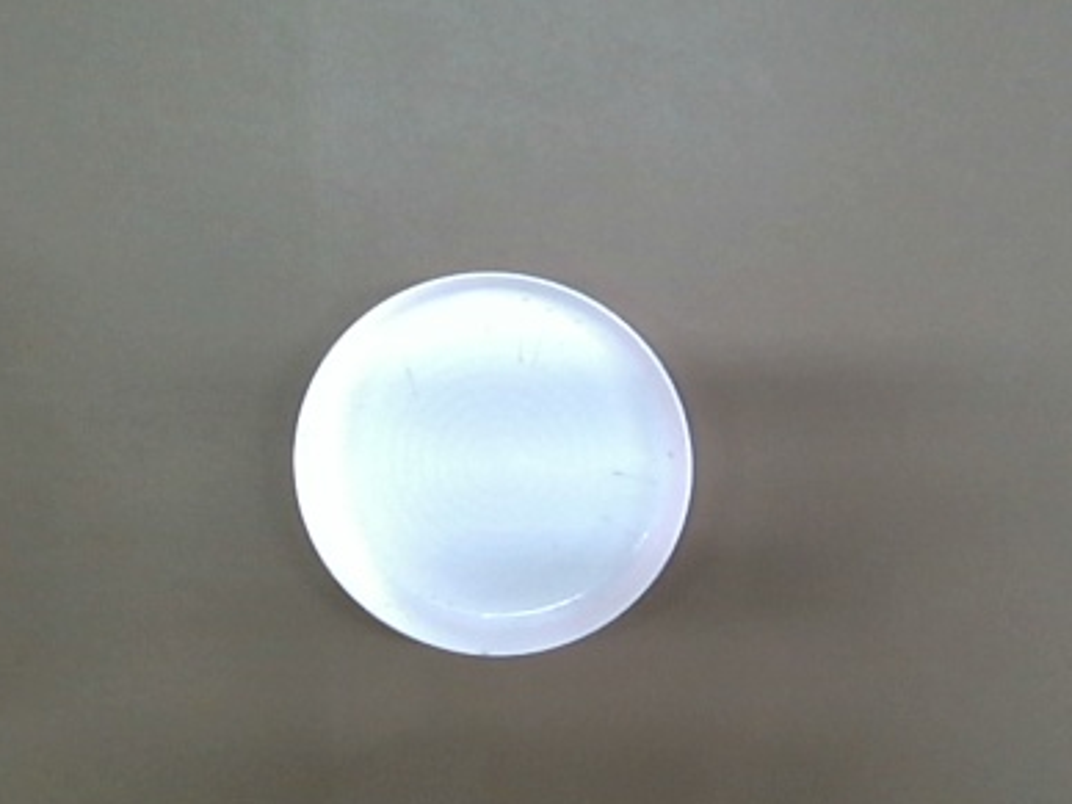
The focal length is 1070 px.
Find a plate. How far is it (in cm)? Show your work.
Position in the image: (493, 448)
Edge pixels: (294, 464), (692, 464)
Span in the image = 692 - 294 = 398 px
Physical span ≈ 18.7 cm
Distance from the camera = focal length * physical span / span in the image = 1070 * 18.7 / 398 = 50.3 cm
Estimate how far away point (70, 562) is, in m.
0.52
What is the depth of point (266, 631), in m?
0.54
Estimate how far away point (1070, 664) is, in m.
0.56
